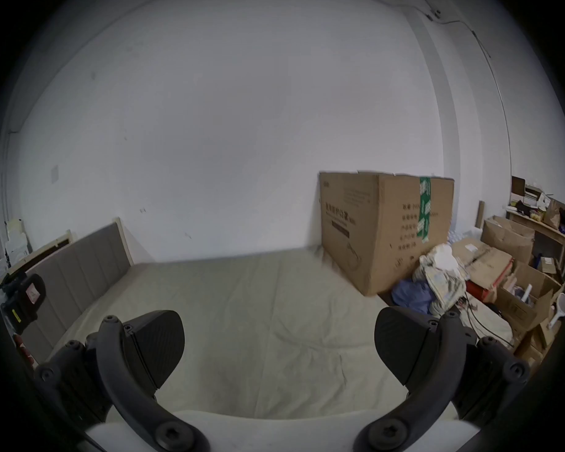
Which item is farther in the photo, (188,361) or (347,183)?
(347,183)

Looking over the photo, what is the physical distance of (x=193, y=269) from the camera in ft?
3.243

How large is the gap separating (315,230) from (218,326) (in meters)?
0.874

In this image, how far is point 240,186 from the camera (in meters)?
1.053

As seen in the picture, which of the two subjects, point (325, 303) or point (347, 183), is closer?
point (325, 303)

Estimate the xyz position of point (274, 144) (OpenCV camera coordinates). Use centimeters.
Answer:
(-4.7, -50.5, 101.0)

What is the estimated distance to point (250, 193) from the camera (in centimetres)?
107.5

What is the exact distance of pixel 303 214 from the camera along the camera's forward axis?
116.5 centimetres

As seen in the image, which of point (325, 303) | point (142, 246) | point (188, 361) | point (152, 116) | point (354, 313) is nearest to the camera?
point (188, 361)

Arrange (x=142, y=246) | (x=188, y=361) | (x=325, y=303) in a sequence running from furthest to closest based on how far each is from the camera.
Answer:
(x=142, y=246)
(x=325, y=303)
(x=188, y=361)

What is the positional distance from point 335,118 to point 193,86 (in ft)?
3.210

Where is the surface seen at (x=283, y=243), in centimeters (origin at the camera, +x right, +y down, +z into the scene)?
(0.4, 12.3, 120.1)

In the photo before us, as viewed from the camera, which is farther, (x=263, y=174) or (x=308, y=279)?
(x=263, y=174)

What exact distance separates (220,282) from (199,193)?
0.573 meters

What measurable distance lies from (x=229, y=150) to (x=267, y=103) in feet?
1.259

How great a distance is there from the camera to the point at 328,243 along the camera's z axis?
1090 mm

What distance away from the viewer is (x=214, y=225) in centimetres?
109.5

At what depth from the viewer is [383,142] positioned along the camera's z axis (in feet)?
3.582

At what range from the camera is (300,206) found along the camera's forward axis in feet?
3.759

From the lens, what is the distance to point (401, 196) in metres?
0.542

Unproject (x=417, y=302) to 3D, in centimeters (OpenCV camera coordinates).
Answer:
(50.6, 28.7, 48.5)

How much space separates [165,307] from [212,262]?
0.470m

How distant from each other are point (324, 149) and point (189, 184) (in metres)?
0.905
